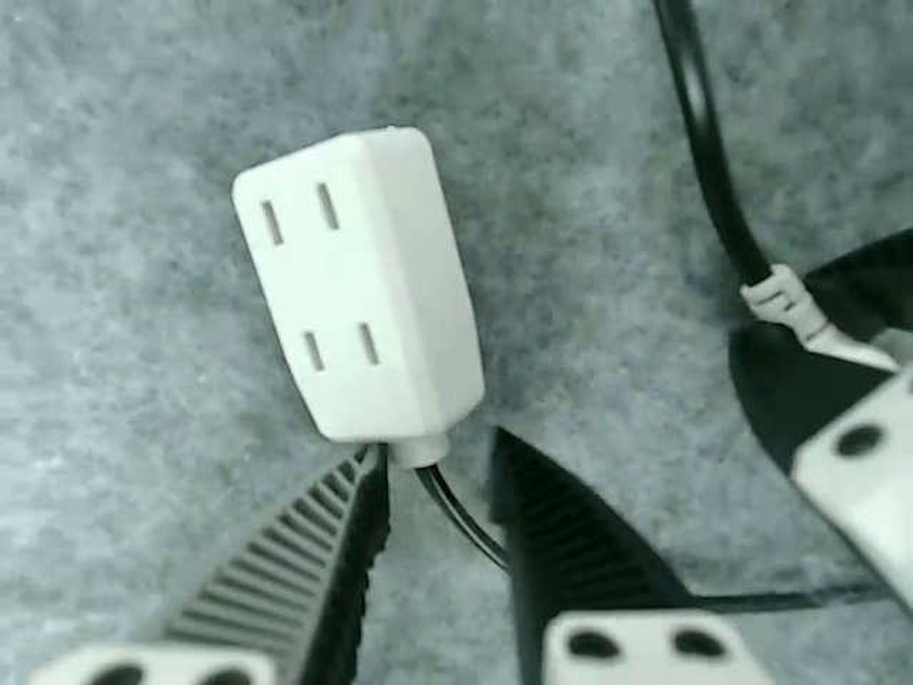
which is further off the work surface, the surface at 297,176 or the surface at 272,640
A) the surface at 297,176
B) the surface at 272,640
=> B)
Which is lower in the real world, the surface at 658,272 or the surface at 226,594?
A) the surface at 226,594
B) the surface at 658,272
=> B)
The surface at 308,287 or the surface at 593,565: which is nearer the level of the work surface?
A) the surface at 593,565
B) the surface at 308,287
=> B)
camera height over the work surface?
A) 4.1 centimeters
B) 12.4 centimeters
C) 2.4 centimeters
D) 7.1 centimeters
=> B)
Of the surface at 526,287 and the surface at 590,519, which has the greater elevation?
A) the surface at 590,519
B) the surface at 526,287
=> A)
